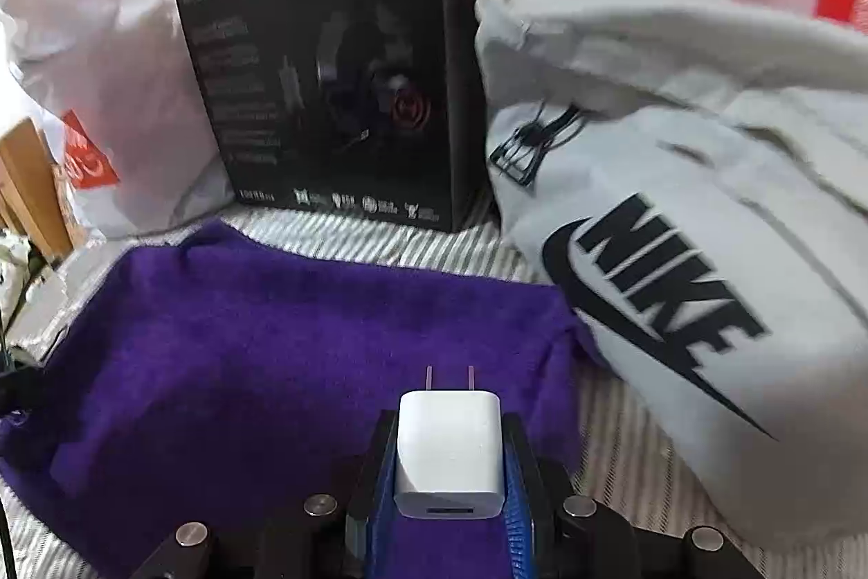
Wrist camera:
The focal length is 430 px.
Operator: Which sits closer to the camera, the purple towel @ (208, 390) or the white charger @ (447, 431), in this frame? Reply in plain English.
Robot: Comparing how far the purple towel @ (208, 390) and the white charger @ (447, 431) are from the camera, the nearer is the white charger.
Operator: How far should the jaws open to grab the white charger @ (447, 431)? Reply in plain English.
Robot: Width-wise, the white charger @ (447, 431) comes in at 26 millimeters.
